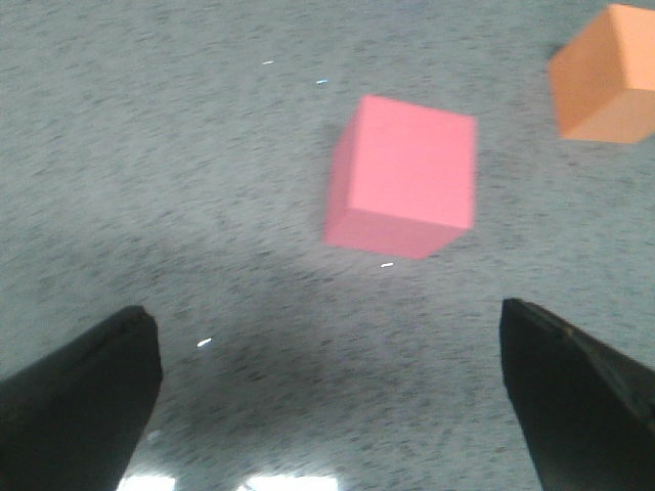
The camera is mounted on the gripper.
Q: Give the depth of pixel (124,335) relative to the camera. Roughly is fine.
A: 9 centimeters
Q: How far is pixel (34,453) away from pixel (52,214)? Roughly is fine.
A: 22 centimeters
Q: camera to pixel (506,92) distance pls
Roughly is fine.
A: 35 centimeters
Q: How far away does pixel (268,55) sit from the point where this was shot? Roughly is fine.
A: 31 centimeters
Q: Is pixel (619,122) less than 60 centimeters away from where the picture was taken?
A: Yes
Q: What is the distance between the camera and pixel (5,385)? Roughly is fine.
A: 7 centimeters
